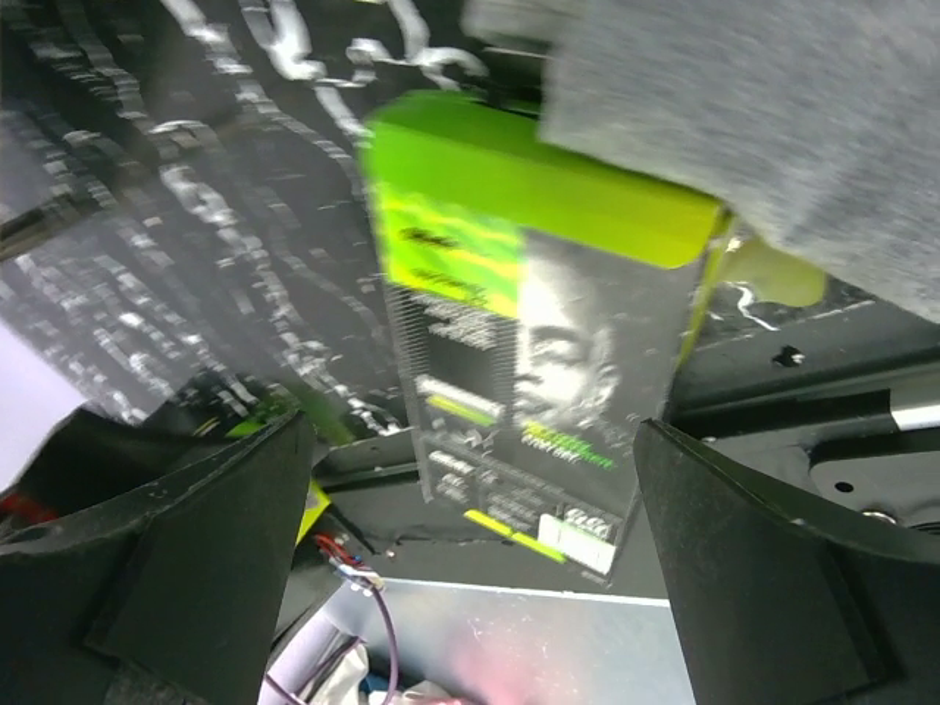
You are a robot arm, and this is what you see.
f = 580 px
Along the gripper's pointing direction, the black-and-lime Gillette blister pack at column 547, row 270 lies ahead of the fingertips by 38 mm.
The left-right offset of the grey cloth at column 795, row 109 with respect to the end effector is 68 mm to the right.
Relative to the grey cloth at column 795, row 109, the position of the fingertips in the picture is lower.
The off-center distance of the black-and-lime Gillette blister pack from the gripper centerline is 21 mm to the right.
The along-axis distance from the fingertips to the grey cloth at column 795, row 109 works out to 33 mm.
